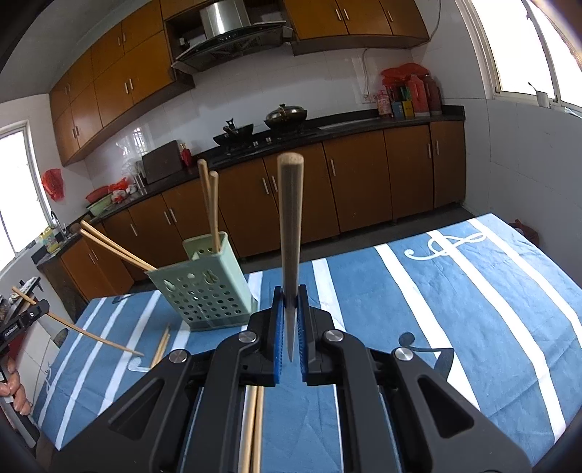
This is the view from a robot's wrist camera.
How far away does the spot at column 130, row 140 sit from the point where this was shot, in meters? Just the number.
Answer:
1.710
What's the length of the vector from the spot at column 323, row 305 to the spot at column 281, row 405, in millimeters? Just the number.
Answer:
174
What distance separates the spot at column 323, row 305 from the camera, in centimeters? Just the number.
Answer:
34.9
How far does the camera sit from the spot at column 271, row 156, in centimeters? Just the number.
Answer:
134.8
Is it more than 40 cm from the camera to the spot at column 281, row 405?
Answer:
no
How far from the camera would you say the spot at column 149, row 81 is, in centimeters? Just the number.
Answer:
116.2
